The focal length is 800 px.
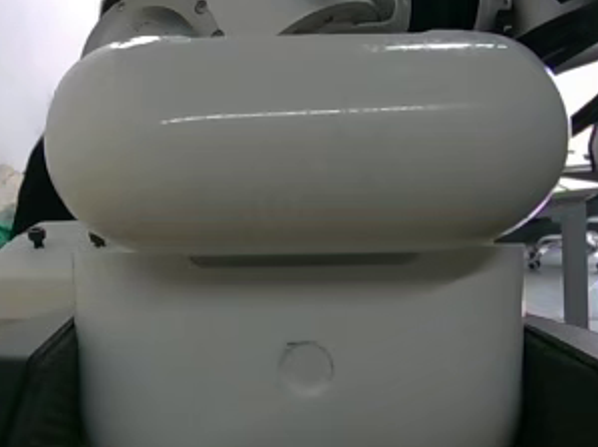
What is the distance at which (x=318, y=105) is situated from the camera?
0.250 feet

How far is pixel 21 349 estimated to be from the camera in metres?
0.079

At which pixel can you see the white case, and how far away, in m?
(297, 365), 0.084 m

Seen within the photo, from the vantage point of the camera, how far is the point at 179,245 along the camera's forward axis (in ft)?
0.260

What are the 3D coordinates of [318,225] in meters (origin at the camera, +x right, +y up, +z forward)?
(0.002, 0.000, 0.078)

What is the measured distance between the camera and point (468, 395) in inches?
3.31

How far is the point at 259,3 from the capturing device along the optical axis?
0.942ft

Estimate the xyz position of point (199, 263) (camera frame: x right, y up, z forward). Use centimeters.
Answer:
(-1.1, -0.4, 8.4)

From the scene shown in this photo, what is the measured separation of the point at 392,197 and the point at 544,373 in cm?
2.8

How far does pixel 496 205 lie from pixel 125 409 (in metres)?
0.044

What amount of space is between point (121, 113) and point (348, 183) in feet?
0.075

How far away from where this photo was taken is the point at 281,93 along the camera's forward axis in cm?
7.7

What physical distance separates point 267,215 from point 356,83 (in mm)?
15

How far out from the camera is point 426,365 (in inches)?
3.30

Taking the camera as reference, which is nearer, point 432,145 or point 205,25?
point 432,145

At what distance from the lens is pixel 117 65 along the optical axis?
0.260 feet
